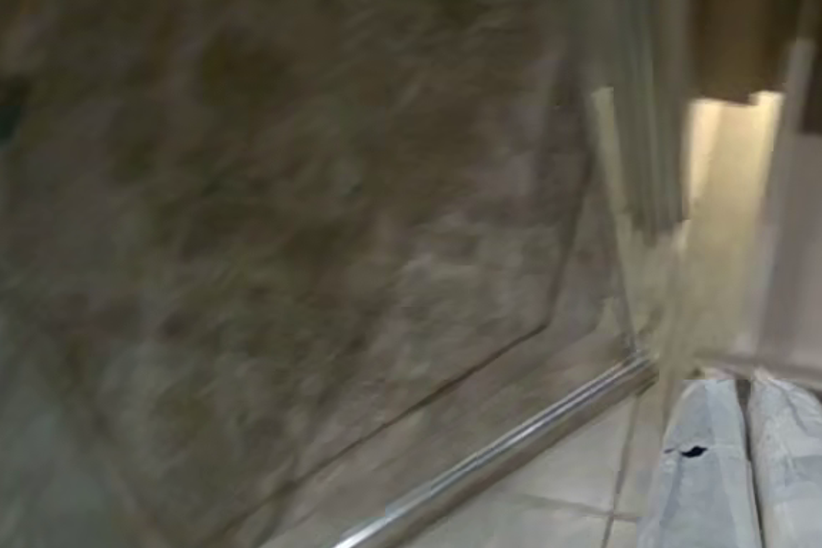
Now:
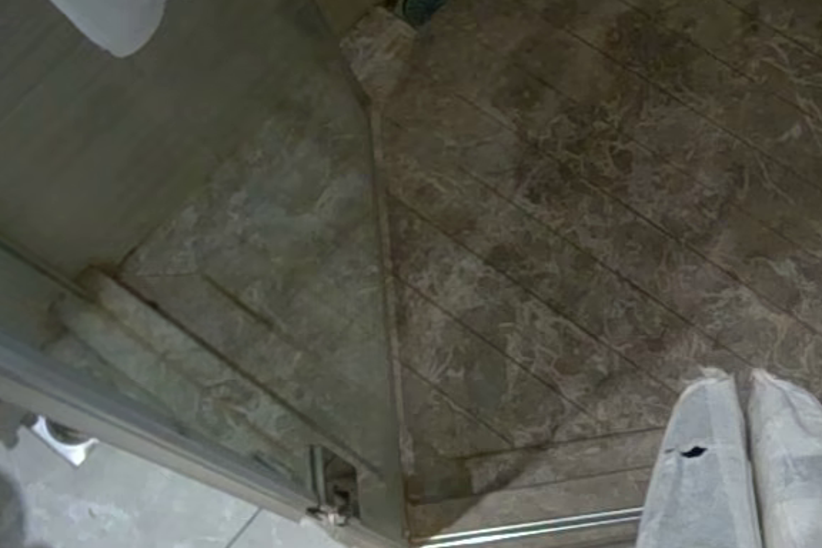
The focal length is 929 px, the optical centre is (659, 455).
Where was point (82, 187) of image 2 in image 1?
out of view
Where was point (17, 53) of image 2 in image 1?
out of view
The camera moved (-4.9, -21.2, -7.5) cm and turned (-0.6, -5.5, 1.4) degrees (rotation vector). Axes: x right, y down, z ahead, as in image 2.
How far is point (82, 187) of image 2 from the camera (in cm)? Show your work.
Match in image 1: out of view, so can't triangulate
Depth by eye ~ 47.9 cm
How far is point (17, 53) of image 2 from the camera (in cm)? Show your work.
Match in image 1: out of view, so can't triangulate
Depth by eye ~ 42.2 cm
